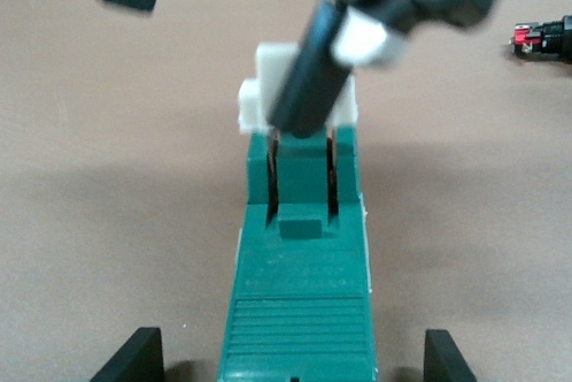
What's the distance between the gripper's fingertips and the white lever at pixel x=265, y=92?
Roughly 9.7 cm.

